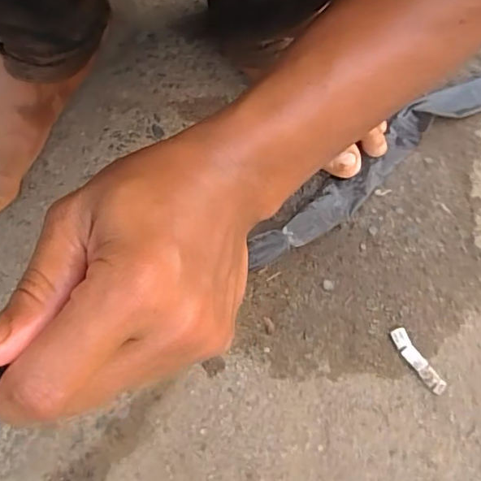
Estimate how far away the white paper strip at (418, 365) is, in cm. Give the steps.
Endpoints: (393, 329), (442, 393)
Physical size ≈ 5.6 cm
Size in pixels = sqrt((442 - 393)^2 + (393 - 329)^2) = 81 px
Focal length ≈ 520 px
Distance from the camera = focal length * physical size / size in pixels = 520 * 5.6 / 81 = 36.0 cm
